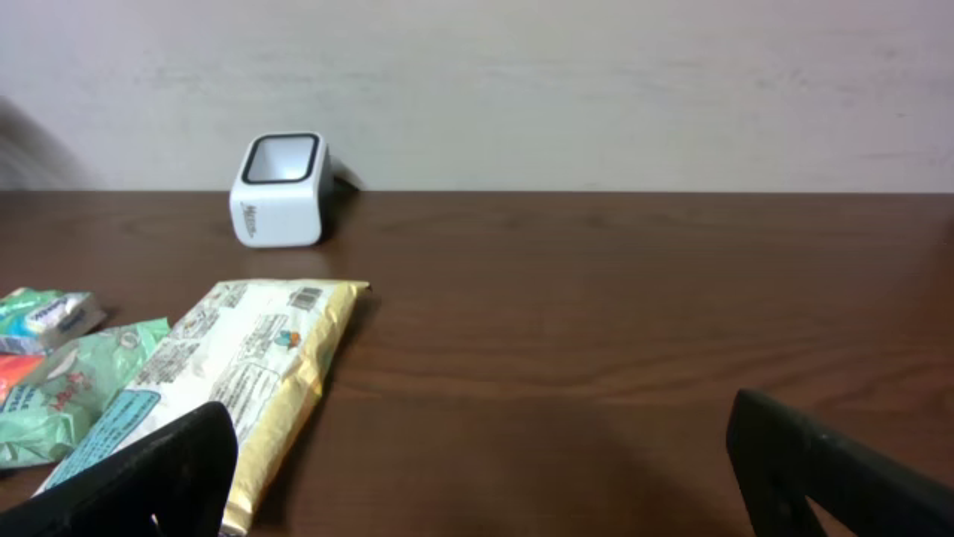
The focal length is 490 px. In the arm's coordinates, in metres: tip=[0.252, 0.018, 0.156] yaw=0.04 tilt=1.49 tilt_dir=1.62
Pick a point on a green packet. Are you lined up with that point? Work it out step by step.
Green packet: at (54, 404)
Where the gripper would land if lowered vertically: below the picture
Offset right in the picture ≈ -0.244 m
Offset up in the picture ≈ 0.131 m
Picture right, in the arm's axes = (cos(yaw), sin(yaw)) = (cos(0.04), sin(0.04)) = (0.999, 0.040)
Picture up, in the arm's axes = (-sin(yaw), cos(yaw)) = (-0.040, 0.999)
Move = offset right × picture right + offset up × picture up = -0.244 × (0.999, 0.040) + 0.131 × (-0.040, 0.999) = (-0.249, 0.121) m
Target = tip + move = (0.252, 0.018) + (-0.249, 0.121) = (0.003, 0.139) m
Length of the move = √((-0.249)² + 0.121²) = 0.277 m
Lined up (within 0.02 m)? 0.277 ≥ 0.02, so no
